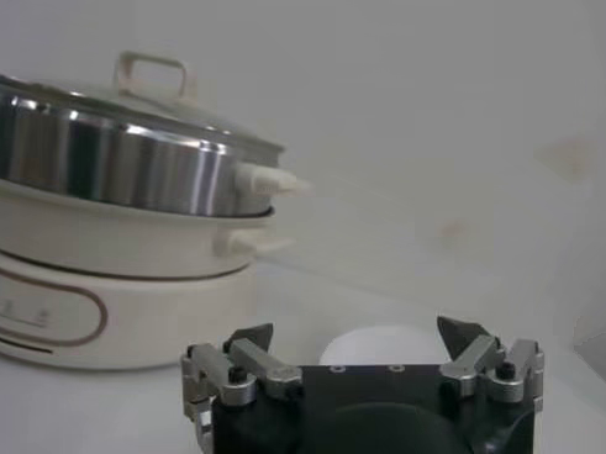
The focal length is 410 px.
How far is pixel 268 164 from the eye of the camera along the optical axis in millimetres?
414

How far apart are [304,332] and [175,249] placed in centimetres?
23.4

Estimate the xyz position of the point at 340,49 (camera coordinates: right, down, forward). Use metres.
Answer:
(0.067, -0.311, 0.716)

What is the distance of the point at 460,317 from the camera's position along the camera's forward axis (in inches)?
28.64

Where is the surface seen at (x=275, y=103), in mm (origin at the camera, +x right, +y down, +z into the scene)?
(-48, -228, 762)

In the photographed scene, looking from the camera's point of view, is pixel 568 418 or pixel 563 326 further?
pixel 563 326

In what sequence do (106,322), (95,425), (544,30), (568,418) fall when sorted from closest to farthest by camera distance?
(95,425) < (106,322) < (568,418) < (544,30)

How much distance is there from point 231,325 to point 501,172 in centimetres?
52.6

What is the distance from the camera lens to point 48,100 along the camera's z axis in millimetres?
300

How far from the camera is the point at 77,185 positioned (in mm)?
312

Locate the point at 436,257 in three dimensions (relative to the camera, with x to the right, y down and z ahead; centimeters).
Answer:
(24.4, 5.5, 72.2)

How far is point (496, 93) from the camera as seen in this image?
663 millimetres

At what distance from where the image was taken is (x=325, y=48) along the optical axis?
0.724 meters

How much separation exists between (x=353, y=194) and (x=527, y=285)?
35.5 centimetres

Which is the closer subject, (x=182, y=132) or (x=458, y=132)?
(x=182, y=132)

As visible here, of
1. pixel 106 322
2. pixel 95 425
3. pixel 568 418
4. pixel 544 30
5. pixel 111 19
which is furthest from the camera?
pixel 111 19

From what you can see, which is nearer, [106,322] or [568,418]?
[106,322]

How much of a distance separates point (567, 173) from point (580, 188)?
3.5 centimetres

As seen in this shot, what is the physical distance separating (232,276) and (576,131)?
616 millimetres

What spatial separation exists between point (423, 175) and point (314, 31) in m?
0.323

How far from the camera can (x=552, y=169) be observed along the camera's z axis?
2.166 feet

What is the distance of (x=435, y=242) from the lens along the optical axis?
0.720 metres

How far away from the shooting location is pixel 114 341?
1.138 feet
